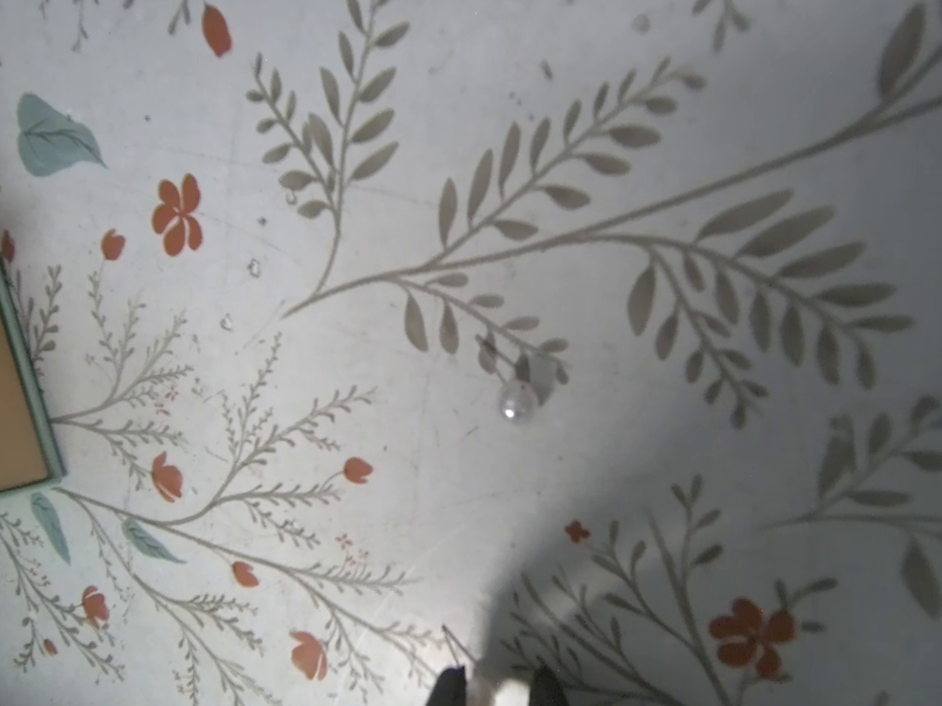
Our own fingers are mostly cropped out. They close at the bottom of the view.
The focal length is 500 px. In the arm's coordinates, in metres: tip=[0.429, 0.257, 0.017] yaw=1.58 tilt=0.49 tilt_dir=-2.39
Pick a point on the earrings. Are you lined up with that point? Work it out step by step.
Earrings: pixel (480, 698)
Where the gripper would land: (513, 681)
Offset right in the picture ≈ -0.008 m
Offset up in the picture ≈ -0.005 m
Picture right, in the arm's axes = (cos(yaw), sin(yaw)) = (cos(1.58), sin(1.58)) = (-0.009, 1.000)
Picture up, in the arm's axes = (-sin(yaw), cos(yaw)) = (-1.000, -0.009)
Move = offset right · picture right + offset up · picture up = -0.008 · (-0.009, 1.000) + (-0.005) · (-1.000, -0.009) = (0.005, -0.008) m
Goal = tip + move = (0.429, 0.257) + (0.005, -0.008) = (0.434, 0.249) m
Length of the move = √(0.005² + (-0.008)²) = 0.009 m
Lined up (within 0.02 m)? 0.009 < 0.02, so yes
